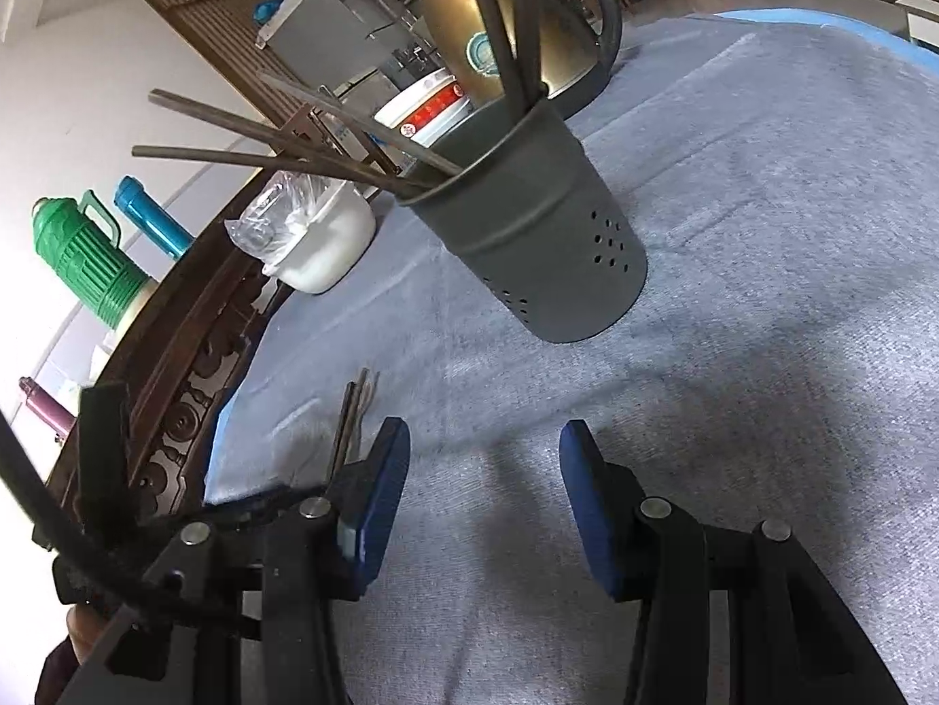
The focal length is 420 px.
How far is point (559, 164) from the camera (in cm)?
14.4
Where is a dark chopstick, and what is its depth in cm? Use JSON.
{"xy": [513, 94], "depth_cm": 13.0}
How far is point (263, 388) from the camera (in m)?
0.465
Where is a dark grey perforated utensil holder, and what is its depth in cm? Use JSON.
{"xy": [528, 217], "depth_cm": 14.8}
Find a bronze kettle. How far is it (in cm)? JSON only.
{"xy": [577, 57], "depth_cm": 34.9}
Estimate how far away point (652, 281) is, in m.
0.184
